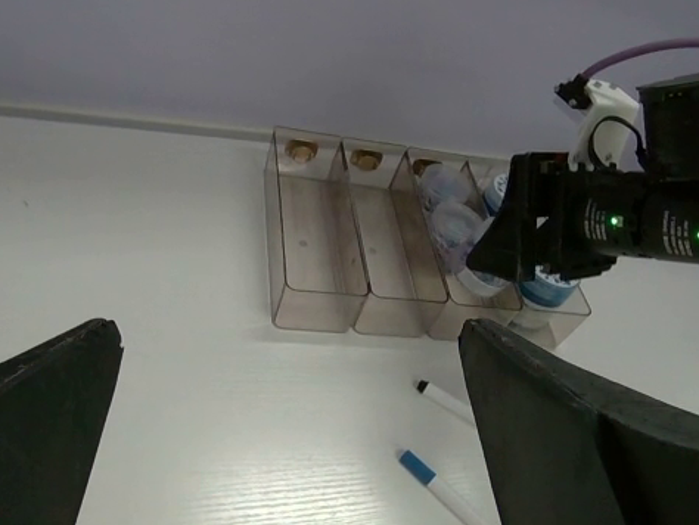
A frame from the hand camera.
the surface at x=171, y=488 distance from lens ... 16.2 inches.
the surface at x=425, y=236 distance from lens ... 26.0 inches.
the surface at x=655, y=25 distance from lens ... 30.0 inches.
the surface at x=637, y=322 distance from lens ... 27.4 inches.
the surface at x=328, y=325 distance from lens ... 21.4 inches.
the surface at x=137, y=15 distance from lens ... 24.0 inches.
